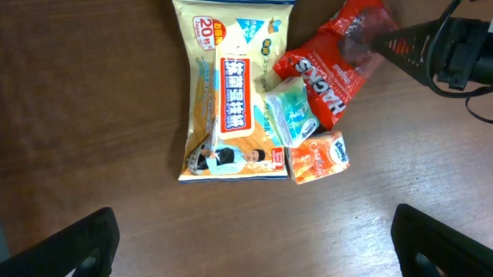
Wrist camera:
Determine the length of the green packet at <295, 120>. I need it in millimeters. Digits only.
72
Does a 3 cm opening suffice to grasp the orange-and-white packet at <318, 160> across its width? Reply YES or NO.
NO.
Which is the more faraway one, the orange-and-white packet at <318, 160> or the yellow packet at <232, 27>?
orange-and-white packet
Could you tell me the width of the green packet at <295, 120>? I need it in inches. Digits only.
1.8
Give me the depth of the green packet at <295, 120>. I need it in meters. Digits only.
0.322
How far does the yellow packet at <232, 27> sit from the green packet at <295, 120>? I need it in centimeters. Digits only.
12.4
